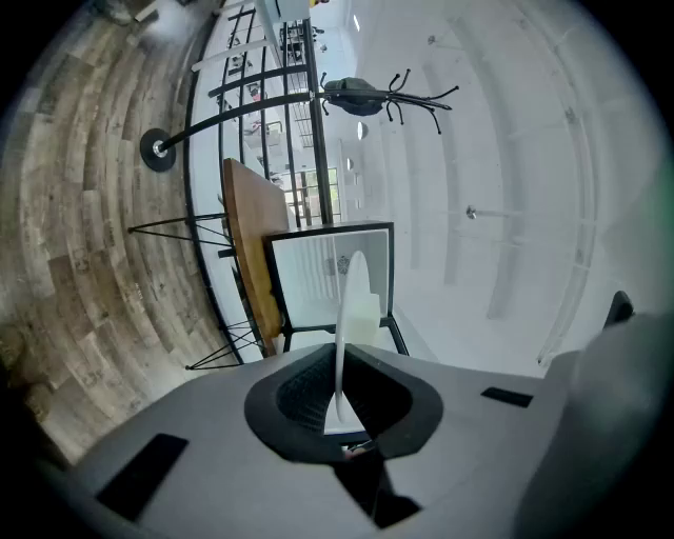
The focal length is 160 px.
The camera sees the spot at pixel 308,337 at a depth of 76.0 cm.
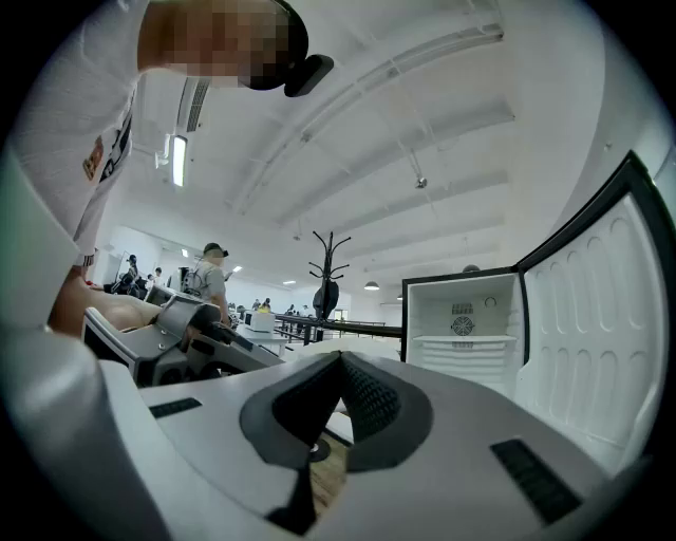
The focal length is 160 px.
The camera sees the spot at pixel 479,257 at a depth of 486.5 cm.
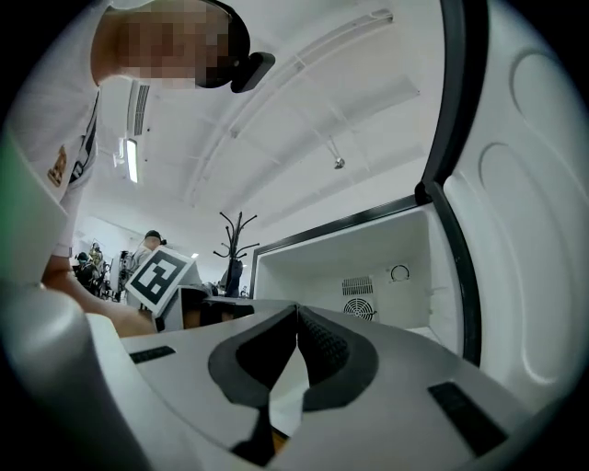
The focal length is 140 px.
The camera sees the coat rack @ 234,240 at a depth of 125.1 cm.
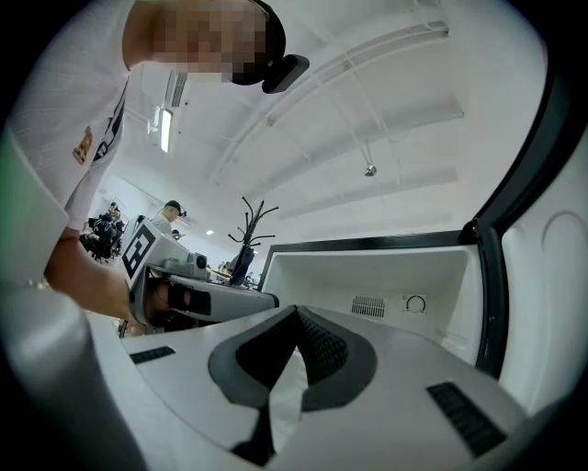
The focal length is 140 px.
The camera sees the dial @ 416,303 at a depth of 27.6 cm.
